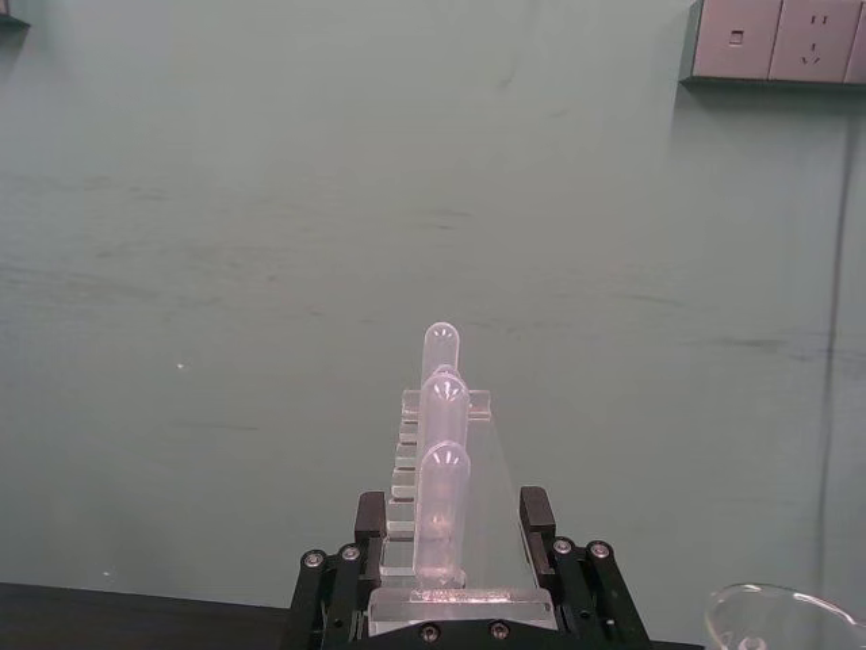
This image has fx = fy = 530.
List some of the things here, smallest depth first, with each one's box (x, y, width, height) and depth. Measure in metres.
- pink wall socket: [770, 0, 92, 83]; 0.588 m
- pink wall socket: [693, 0, 89, 80]; 0.591 m

